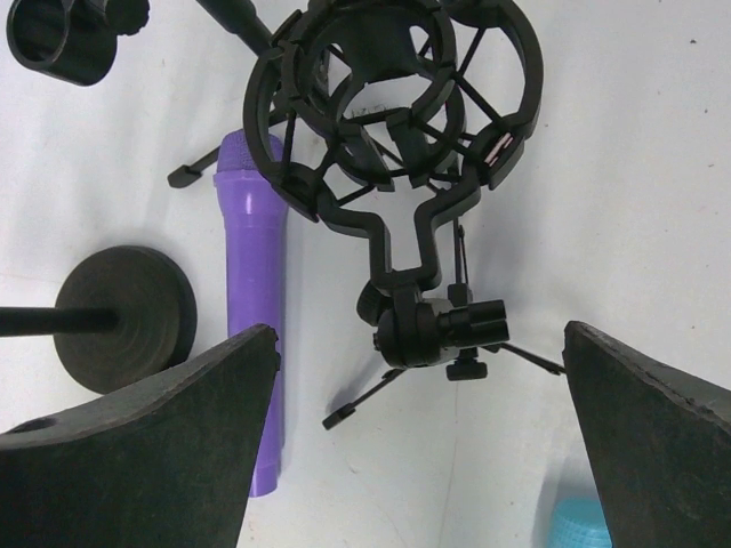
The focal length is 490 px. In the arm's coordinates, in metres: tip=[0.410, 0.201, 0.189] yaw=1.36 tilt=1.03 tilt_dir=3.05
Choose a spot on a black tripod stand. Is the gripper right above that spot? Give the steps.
Black tripod stand: pixel (430, 325)
Going straight down, the gripper lands at: (419, 332)
Gap right in the picture ≈ 0.006 m
Gap up in the picture ≈ 0.001 m
Picture right, in the arm's axes = (cos(yaw), sin(yaw)) = (cos(1.36), sin(1.36)) = (0.209, 0.978)
Picture up, in the arm's axes = (-sin(yaw), cos(yaw)) = (-0.978, 0.209)
Move = gap right * picture right + gap up * picture up = 0.006 * (0.209, 0.978) + 0.001 * (-0.978, 0.209) = (0.000, 0.006) m
Target = tip + move = (0.410, 0.201) + (0.000, 0.006) = (0.410, 0.207) m
Distance to move = sqrt(0.000^2 + 0.006^2) = 0.006 m
Lined up (within 0.02 m)? 0.006 < 0.02, so yes
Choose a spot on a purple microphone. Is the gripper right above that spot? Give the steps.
Purple microphone: pixel (251, 263)
Going straight down, the gripper lands at: (419, 332)
Gap right in the picture ≈ -0.136 m
Gap up in the picture ≈ 0.047 m
Picture right, in the arm's axes = (cos(yaw), sin(yaw)) = (cos(1.36), sin(1.36)) = (0.209, 0.978)
Picture up, in the arm's axes = (-sin(yaw), cos(yaw)) = (-0.978, 0.209)
Move = gap right * picture right + gap up * picture up = -0.136 * (0.209, 0.978) + 0.047 * (-0.978, 0.209) = (-0.074, -0.123) m
Target = tip + move = (0.410, 0.201) + (-0.074, -0.123) = (0.336, 0.078) m
Distance to move = sqrt((-0.074)^2 + (-0.123)^2) = 0.144 m
Lined up (within 0.02 m)? 0.144 >= 0.02, so no
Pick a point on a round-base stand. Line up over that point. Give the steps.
Round-base stand: pixel (127, 320)
Going straight down, the gripper lands at: (419, 332)
Gap right in the picture ≈ -0.239 m
Gap up in the picture ≈ 0.011 m
Picture right, in the arm's axes = (cos(yaw), sin(yaw)) = (cos(1.36), sin(1.36)) = (0.209, 0.978)
Picture up, in the arm's axes = (-sin(yaw), cos(yaw)) = (-0.978, 0.209)
Move = gap right * picture right + gap up * picture up = -0.239 * (0.209, 0.978) + 0.011 * (-0.978, 0.209) = (-0.061, -0.231) m
Target = tip + move = (0.410, 0.201) + (-0.061, -0.231) = (0.349, -0.030) m
Distance to move = sqrt((-0.061)^2 + (-0.231)^2) = 0.239 m
Already lined up (within 0.02 m)? 0.239 >= 0.02, so no
